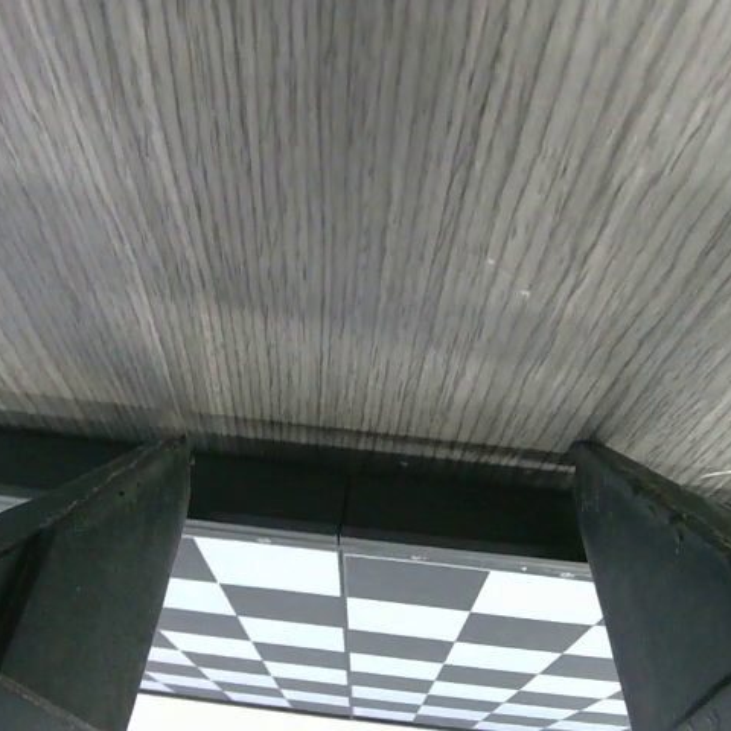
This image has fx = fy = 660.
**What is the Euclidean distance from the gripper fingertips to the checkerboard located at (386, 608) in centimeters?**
About 7 cm

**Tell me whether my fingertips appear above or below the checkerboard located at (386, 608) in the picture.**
Above

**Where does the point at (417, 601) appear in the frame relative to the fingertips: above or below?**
Below

